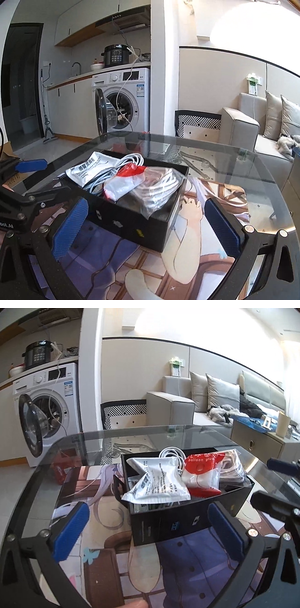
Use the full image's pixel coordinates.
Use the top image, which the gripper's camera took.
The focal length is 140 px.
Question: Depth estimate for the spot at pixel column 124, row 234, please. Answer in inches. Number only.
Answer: 6.7

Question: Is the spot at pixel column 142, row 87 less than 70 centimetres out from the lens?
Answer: no

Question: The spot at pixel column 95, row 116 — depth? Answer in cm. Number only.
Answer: 154.9

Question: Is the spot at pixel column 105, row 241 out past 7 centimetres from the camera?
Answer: yes

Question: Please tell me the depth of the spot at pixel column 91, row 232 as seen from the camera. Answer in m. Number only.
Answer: 0.180

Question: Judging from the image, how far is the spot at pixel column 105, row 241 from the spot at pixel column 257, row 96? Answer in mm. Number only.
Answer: 1643

